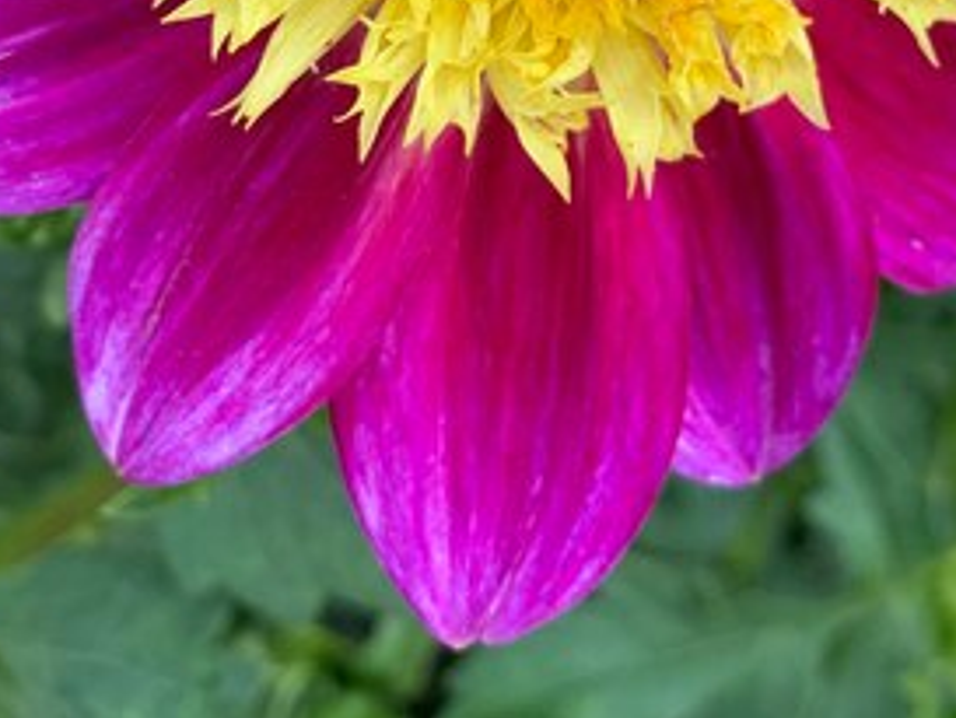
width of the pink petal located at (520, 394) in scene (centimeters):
1.9
